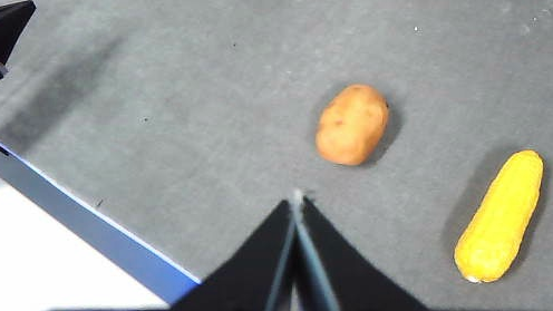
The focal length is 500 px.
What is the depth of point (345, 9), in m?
0.635
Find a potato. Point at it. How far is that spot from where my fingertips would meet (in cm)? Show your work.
Where the fingertips would meet: at (297, 210), depth: about 13.4 cm
Potato: at (352, 124), depth: about 48.2 cm
Forward = object depth - fingertip depth = 48.2 - 13.4 = 34.8 cm
Right of the fingertips: about 5.3 cm
Down from the fingertips: about -1.6 cm
Total distance = sqrt(forward^2 + right^2 + down^2) = sqrt(34.8^2 + 5.3^2 + (-1.6)^2) = 35.2 cm
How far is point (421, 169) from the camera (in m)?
0.501
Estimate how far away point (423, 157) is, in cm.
50.8
